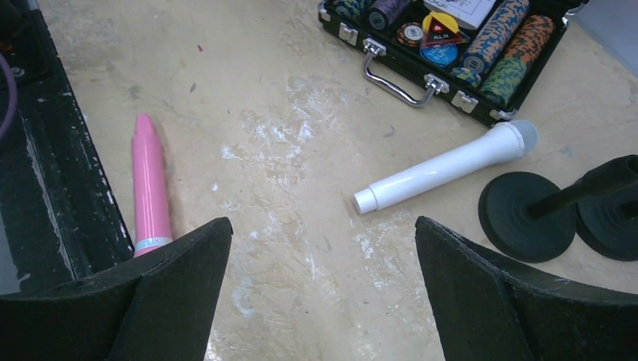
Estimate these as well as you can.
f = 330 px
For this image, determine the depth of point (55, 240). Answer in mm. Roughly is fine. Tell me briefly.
The camera is 357 mm from point (55, 240).
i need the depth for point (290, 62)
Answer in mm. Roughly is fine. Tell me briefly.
About 460 mm from the camera.
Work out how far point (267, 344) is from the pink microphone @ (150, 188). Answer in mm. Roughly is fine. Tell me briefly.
About 209 mm.
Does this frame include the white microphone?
yes
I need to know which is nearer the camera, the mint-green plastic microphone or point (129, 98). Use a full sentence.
I don't see the mint-green plastic microphone anywhere in the frame.
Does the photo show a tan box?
no
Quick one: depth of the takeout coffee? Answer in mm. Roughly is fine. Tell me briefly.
I can't find the takeout coffee in this picture.
